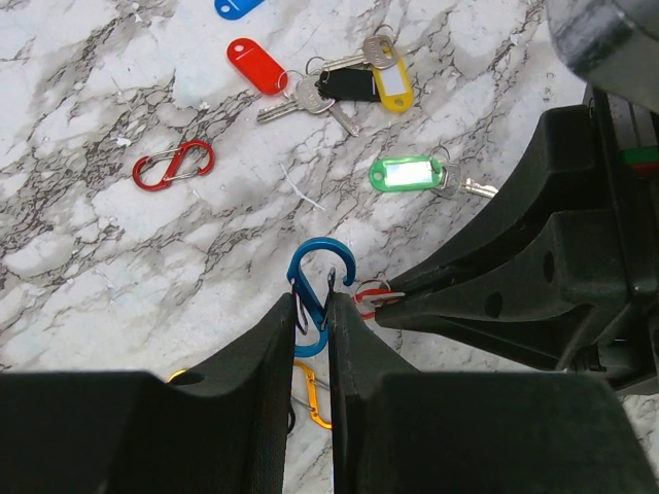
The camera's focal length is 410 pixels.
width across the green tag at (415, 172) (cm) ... 2
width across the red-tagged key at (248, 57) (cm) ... 2
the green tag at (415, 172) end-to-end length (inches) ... 2
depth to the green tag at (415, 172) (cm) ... 27
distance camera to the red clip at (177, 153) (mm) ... 248
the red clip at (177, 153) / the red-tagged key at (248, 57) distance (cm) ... 8
